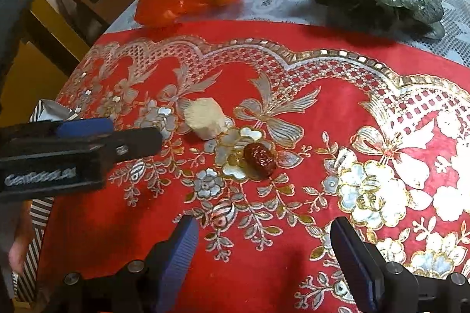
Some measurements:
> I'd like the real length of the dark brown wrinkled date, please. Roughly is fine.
3 cm
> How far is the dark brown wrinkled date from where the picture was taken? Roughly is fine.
17 cm
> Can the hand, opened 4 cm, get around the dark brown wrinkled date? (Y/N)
Y
